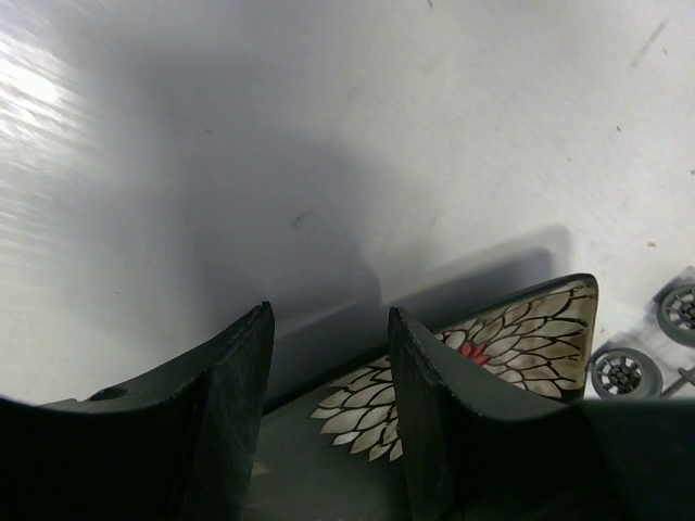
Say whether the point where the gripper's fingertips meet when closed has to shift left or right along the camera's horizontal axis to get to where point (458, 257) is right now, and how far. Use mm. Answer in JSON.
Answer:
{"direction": "right", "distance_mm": 50}

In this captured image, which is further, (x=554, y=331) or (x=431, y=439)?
(x=554, y=331)

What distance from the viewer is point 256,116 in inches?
4.38

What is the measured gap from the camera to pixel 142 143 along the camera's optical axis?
10.5 centimetres

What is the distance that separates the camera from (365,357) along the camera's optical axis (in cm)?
17.6

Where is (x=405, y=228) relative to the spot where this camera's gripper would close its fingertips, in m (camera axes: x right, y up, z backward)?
(0.027, 0.030, -0.001)

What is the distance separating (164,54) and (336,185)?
57mm

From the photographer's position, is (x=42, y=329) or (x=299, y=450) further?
(x=299, y=450)

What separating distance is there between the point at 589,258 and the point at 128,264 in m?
0.19

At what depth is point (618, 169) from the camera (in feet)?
0.56

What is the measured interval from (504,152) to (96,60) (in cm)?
12.2

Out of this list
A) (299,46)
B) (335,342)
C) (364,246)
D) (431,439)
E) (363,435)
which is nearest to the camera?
(431,439)

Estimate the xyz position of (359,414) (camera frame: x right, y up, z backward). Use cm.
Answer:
(0.6, -6.5, -18.3)

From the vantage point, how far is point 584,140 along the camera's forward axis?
6.13 inches

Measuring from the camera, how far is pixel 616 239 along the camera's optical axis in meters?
0.20

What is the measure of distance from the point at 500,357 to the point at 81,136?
0.574 feet

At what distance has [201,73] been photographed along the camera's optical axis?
3.98 inches

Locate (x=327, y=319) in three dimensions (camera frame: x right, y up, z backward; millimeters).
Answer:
(-7, -21, -162)

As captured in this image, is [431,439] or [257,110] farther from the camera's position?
[257,110]

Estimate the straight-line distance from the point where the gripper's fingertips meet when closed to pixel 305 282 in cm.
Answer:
1.4

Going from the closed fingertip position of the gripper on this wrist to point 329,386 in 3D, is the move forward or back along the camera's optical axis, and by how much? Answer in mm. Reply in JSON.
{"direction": "forward", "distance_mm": 20}

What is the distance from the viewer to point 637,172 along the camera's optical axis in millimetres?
176

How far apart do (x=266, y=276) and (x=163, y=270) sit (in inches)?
1.25

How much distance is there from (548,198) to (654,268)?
107 mm

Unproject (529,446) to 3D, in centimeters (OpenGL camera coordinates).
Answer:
(1.9, -1.9, -4.3)

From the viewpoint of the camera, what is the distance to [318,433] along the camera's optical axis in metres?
0.18

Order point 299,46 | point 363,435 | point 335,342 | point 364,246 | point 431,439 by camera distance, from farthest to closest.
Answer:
point 363,435 → point 335,342 → point 364,246 → point 299,46 → point 431,439
